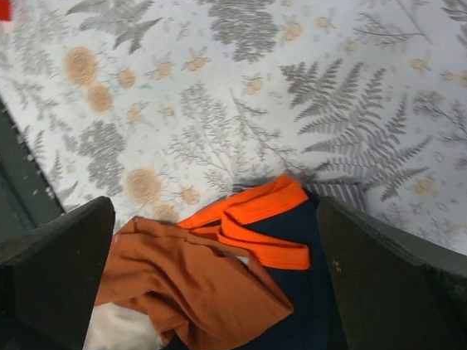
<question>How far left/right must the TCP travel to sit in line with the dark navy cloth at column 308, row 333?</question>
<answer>Looks like 81 mm to the right.</answer>
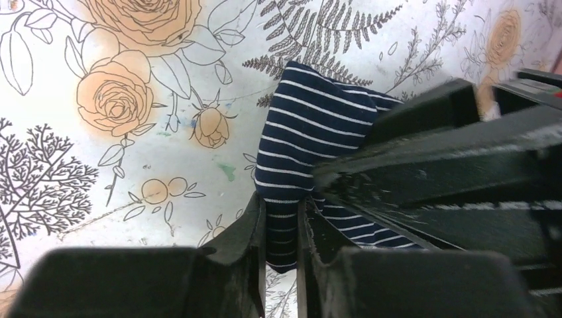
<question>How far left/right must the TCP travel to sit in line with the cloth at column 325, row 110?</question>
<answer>Looks like 21 mm to the right.</answer>
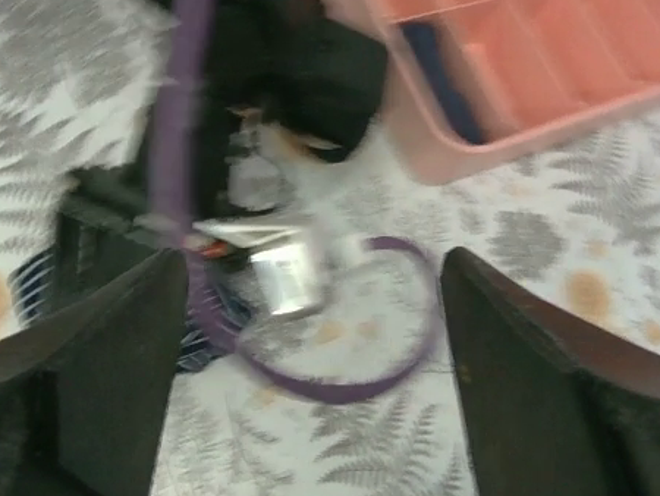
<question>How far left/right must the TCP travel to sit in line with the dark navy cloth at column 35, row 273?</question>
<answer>Looks like 165 mm to the left.</answer>
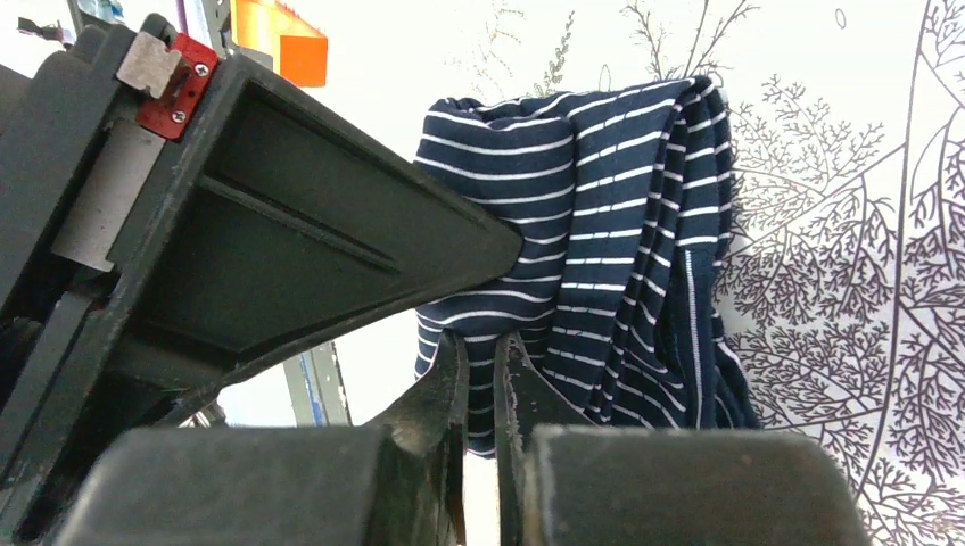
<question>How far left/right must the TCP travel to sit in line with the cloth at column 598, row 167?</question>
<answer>Looks like 29 mm to the right.</answer>
